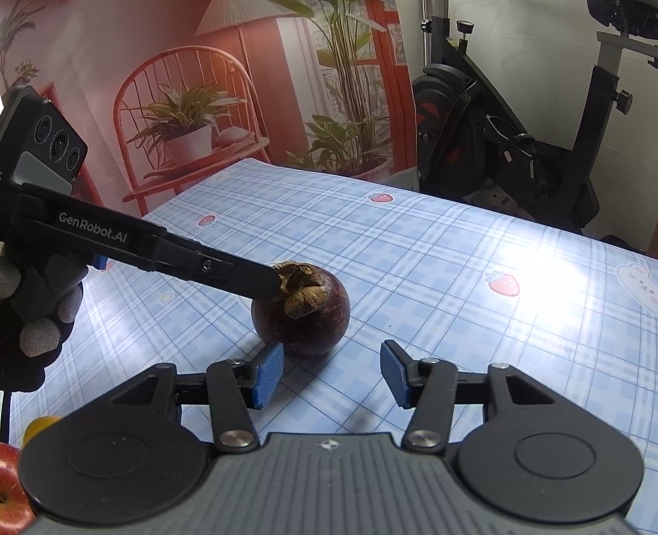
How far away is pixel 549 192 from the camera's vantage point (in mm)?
701

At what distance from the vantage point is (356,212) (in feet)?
1.109

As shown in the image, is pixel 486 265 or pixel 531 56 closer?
pixel 486 265

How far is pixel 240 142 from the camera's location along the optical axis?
0.850 m

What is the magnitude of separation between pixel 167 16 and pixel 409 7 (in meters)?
0.957

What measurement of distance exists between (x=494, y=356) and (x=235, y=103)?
876 mm

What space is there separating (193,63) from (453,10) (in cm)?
99.9

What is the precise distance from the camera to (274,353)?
11.7 cm

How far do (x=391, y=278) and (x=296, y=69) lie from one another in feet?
2.631

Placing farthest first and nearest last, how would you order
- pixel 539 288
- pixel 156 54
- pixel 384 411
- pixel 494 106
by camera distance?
pixel 494 106, pixel 156 54, pixel 539 288, pixel 384 411

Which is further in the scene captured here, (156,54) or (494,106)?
(494,106)

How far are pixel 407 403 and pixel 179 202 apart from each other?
51.1cm

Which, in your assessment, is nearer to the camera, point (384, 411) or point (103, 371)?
point (384, 411)

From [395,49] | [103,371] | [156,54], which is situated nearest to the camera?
[103,371]

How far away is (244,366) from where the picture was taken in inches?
3.80

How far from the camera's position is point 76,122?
614 mm

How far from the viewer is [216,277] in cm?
14.4

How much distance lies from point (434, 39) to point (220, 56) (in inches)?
26.53

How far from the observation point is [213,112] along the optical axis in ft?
2.546

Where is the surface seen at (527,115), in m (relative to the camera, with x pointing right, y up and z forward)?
(0.723, 0.552, 0.909)

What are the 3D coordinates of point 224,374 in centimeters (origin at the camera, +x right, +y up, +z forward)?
(-3.0, -3.0, 8.5)

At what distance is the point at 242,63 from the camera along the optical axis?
2.390ft

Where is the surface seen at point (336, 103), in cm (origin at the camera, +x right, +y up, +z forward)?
(2.4, 49.4, 88.3)
